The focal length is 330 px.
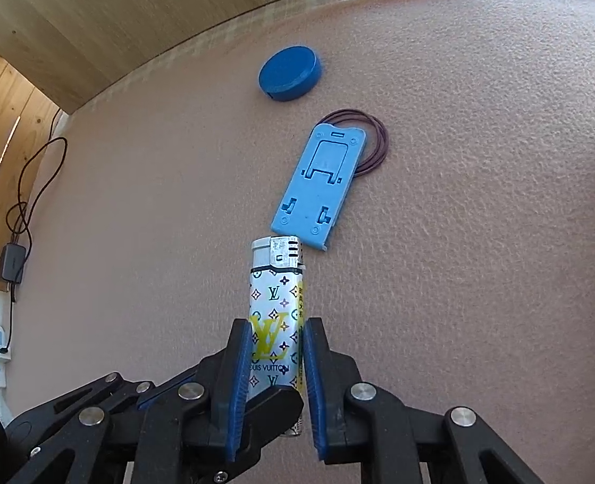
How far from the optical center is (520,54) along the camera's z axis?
156mm

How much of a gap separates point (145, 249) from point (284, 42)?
21.9 centimetres

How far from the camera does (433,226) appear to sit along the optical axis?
0.161 metres

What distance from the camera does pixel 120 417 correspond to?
0.227ft

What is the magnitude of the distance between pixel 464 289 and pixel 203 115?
25.0 cm

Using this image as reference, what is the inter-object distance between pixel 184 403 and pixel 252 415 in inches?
1.07

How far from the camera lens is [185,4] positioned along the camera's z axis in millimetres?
290

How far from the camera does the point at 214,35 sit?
315 mm

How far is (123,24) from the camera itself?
1.026 ft

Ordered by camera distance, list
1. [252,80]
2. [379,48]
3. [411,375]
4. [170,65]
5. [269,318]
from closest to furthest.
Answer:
[269,318]
[411,375]
[379,48]
[252,80]
[170,65]

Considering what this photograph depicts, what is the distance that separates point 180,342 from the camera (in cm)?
21.6

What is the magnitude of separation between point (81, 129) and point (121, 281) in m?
0.332

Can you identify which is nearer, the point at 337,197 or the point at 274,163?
the point at 337,197

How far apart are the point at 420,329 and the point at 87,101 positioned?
1.948 ft

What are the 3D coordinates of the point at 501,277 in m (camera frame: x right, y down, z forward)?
(0.100, 0.017, 0.139)

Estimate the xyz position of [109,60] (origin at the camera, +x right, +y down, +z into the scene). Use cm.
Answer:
(-26.9, -26.7, 36.8)

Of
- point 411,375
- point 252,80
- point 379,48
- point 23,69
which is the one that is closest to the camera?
point 411,375

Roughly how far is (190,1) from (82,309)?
14.24 inches

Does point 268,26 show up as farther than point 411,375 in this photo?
Yes

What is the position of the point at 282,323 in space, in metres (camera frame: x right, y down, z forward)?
(-0.006, 0.031, 0.124)

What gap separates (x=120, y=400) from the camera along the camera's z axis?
112mm

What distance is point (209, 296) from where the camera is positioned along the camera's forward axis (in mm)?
214

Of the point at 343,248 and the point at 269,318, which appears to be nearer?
the point at 269,318
